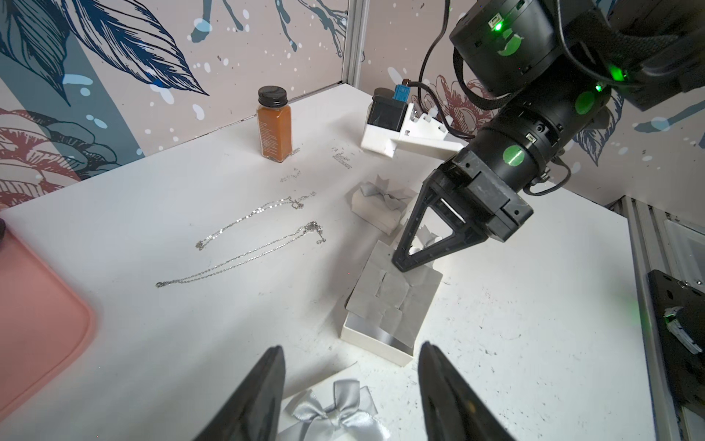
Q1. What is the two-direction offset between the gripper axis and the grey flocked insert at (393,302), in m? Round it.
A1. right by 0.04, then down by 0.08

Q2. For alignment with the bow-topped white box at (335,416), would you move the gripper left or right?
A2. left

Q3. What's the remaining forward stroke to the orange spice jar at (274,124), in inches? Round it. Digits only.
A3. 14

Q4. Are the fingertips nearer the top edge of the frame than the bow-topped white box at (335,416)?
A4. yes

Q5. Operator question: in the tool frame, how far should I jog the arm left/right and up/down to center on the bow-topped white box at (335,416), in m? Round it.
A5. left by 0.01, then down by 0.12

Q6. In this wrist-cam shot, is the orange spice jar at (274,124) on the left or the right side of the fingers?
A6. left

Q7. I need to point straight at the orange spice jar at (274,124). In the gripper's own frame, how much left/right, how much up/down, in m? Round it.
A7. left by 0.12, then up by 0.03

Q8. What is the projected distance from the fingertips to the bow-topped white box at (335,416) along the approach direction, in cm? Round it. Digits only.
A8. 4

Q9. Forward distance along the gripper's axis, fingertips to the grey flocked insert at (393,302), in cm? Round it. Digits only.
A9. 10

